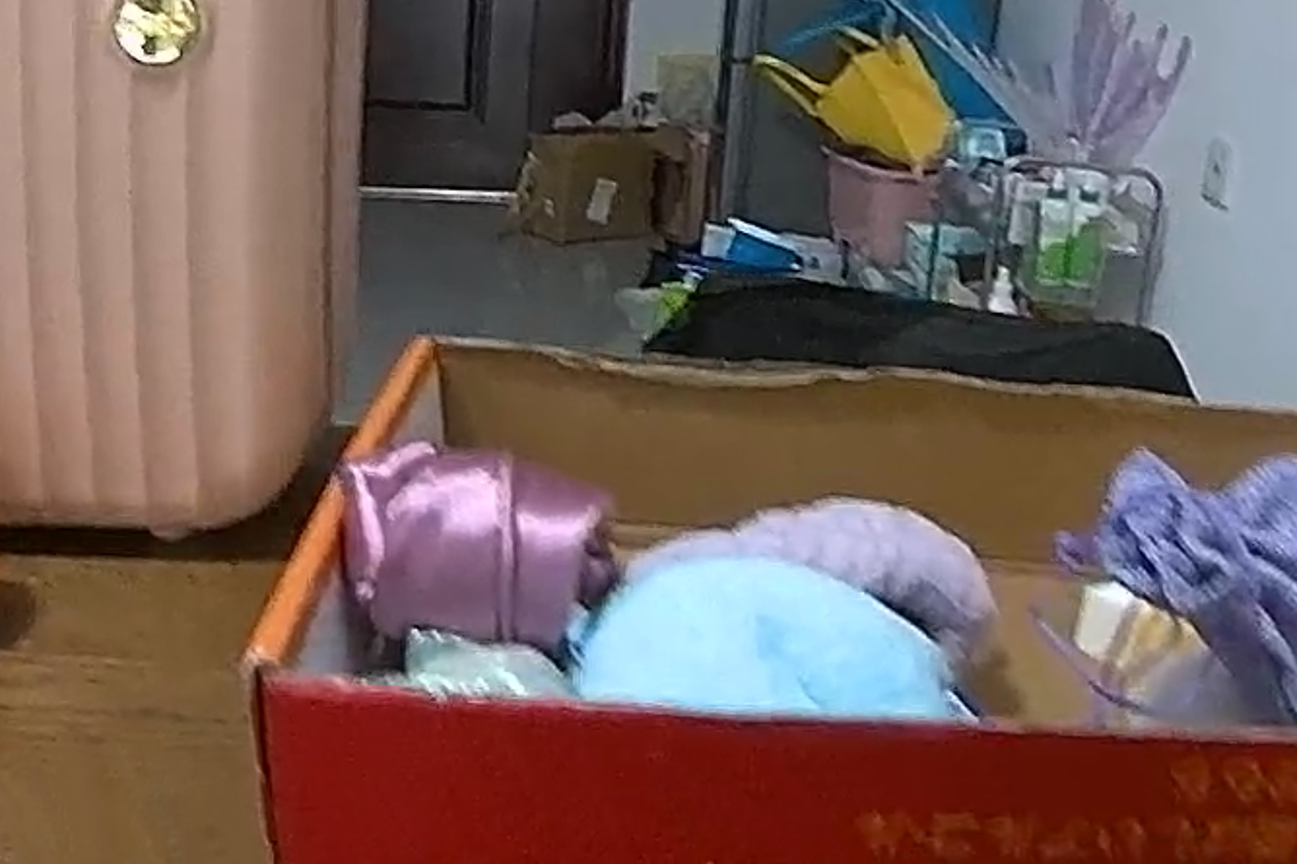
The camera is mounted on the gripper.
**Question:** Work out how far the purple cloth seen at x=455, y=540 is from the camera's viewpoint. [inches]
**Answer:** 12.5

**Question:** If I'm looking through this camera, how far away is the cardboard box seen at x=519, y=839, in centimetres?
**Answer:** 28.0

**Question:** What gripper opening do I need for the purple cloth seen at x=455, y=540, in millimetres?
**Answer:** 42

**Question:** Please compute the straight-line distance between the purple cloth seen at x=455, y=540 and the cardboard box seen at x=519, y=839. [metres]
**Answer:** 0.074

